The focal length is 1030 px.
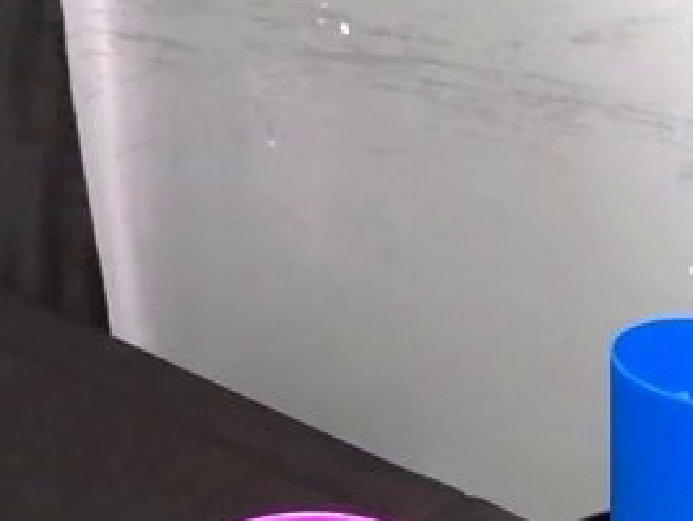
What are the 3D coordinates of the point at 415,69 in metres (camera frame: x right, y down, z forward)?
(0.054, -0.154, 0.848)

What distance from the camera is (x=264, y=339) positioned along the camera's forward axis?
3.459ft

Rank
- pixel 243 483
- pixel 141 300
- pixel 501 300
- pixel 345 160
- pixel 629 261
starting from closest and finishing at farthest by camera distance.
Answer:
pixel 243 483 < pixel 629 261 < pixel 501 300 < pixel 345 160 < pixel 141 300

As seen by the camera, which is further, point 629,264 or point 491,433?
point 491,433

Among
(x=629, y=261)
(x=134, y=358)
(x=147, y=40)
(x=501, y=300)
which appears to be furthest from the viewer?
(x=147, y=40)

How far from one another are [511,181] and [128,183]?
47.1 cm

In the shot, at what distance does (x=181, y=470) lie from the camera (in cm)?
56.4

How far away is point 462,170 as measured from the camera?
0.849 m

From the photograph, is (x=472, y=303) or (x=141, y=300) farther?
(x=141, y=300)

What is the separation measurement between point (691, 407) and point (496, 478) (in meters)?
0.650

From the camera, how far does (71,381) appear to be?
25.97 inches

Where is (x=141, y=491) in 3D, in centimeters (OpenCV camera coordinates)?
(-11.1, 12.5, 54.3)

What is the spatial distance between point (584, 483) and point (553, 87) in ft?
1.066

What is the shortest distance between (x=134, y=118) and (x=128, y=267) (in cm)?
17.9

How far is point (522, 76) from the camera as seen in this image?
0.793m

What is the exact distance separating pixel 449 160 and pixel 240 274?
289 millimetres

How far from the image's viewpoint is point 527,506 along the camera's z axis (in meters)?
0.907

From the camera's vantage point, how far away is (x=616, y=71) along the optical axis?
29.46 inches

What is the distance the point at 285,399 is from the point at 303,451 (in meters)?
0.481

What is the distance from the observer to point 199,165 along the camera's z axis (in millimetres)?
1040

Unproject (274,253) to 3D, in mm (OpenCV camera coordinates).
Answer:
(-72, -6, 1008)

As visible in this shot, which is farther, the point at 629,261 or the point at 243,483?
the point at 629,261

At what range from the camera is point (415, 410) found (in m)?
0.956
